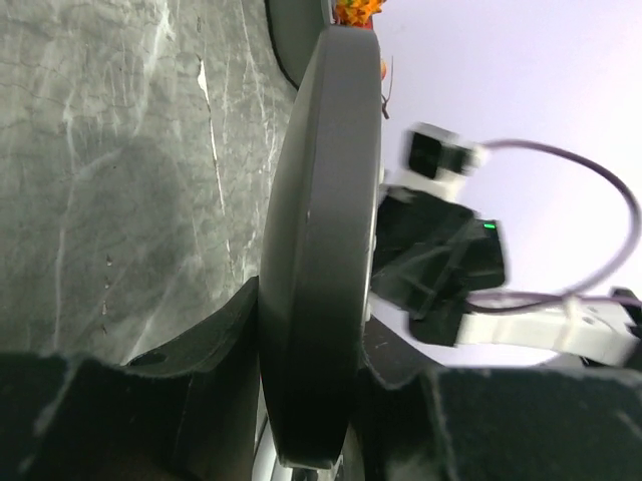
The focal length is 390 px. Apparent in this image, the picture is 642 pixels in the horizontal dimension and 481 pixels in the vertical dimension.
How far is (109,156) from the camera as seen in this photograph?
168 millimetres

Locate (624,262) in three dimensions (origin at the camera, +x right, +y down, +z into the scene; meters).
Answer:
(0.600, 0.037, 0.764)

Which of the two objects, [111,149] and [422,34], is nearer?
[111,149]

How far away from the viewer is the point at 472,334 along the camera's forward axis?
0.444 meters

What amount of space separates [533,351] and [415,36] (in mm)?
709

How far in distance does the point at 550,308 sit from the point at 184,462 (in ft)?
1.521

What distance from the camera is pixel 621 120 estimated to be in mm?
733

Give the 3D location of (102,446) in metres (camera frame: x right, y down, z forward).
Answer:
(-0.022, 0.021, 0.040)

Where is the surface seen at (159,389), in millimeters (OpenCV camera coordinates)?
(-19, 17, 45)

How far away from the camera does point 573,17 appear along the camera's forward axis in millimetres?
725

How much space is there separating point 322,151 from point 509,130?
82.7cm

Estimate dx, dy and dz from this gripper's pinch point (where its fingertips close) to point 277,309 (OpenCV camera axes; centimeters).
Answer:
(-0.3, -0.4, -6.6)

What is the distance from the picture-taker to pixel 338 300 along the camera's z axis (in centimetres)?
7.3

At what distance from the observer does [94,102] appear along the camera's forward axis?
162 millimetres

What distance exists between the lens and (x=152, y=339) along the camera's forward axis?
186 mm

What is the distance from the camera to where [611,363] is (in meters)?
0.422

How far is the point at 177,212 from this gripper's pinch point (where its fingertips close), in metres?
0.100

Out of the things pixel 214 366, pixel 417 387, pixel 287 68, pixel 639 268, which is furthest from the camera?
pixel 639 268

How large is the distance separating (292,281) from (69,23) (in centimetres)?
15.4

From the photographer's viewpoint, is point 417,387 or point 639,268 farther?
point 639,268

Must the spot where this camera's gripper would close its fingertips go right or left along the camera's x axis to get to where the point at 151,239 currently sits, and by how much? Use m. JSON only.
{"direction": "left", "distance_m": 0.076}

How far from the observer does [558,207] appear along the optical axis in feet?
2.562

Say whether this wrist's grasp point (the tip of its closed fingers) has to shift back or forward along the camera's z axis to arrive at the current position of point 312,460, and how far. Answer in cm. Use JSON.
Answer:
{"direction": "back", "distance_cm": 6.4}

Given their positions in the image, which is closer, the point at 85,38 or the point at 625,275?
the point at 85,38

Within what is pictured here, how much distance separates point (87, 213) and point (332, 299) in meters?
0.128

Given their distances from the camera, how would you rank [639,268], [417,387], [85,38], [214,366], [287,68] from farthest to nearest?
[639,268]
[287,68]
[85,38]
[214,366]
[417,387]

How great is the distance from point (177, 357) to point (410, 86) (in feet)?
2.772
